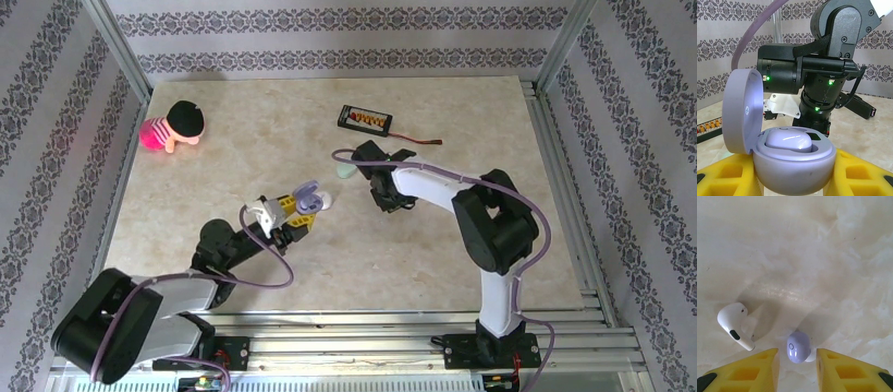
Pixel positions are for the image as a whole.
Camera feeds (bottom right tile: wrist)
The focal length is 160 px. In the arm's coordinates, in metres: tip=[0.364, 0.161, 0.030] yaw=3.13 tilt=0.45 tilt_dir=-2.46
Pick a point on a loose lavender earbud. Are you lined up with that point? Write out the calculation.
Loose lavender earbud: pixel (798, 347)
Spot straight below the gripper: (790, 346)
Offset right in the picture ≈ 0.004 m
Offset up in the picture ≈ 0.000 m
Picture right, in the arm's axes = (cos(yaw), sin(yaw)) = (cos(3.13), sin(3.13)) = (-1.000, 0.012)
Picture up, in the arm's axes = (-sin(yaw), cos(yaw)) = (-0.012, -1.000)
Move = offset right · picture right + offset up · picture up = 0.004 · (-1.000, 0.012) + 0.000 · (-0.012, -1.000) = (-0.004, 0.000) m
Goal = tip + move = (0.364, 0.161) + (-0.004, 0.000) = (0.360, 0.161) m
Length of the move = √((-0.004)² + 0.000²) = 0.004 m
Lined up (within 0.02 m)? 0.004 < 0.02, so yes
